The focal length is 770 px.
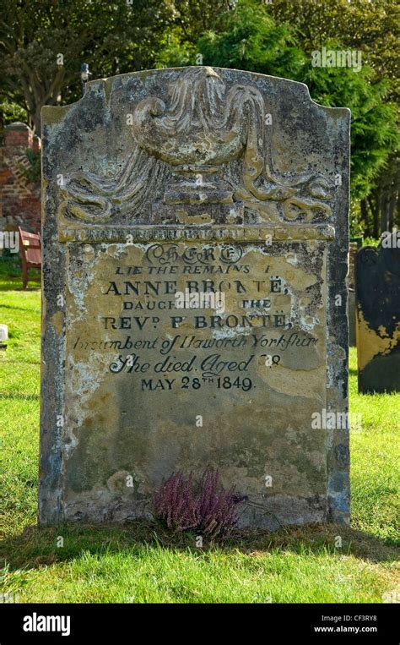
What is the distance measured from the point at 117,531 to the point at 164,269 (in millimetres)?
1653

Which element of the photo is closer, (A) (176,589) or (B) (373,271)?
(A) (176,589)

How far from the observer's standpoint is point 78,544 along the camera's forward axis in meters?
4.51

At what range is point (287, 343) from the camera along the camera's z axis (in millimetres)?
4984

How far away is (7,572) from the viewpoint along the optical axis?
4.17 meters

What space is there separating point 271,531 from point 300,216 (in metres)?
2.01

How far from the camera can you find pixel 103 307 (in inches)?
195

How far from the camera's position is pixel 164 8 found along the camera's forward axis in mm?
21859

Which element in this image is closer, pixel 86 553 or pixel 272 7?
pixel 86 553

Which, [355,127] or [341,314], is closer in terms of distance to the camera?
[341,314]

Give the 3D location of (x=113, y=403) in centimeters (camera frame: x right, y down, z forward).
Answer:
(-55, 52, 493)

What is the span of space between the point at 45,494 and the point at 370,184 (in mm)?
17195

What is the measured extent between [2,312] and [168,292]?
777 cm

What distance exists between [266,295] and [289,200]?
631 millimetres

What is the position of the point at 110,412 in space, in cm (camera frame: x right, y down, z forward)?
(-57, 57, 493)

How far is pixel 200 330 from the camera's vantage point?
4973 millimetres

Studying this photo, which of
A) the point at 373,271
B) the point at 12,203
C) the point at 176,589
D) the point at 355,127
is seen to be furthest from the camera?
the point at 12,203

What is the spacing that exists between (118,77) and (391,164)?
23012 millimetres

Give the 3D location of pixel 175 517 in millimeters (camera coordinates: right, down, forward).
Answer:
(-147, 1151, 4574)

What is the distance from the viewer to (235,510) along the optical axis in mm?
4836

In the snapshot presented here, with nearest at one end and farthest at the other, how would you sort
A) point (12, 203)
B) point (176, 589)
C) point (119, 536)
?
point (176, 589) → point (119, 536) → point (12, 203)

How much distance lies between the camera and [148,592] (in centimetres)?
381

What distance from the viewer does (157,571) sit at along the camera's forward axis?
159 inches
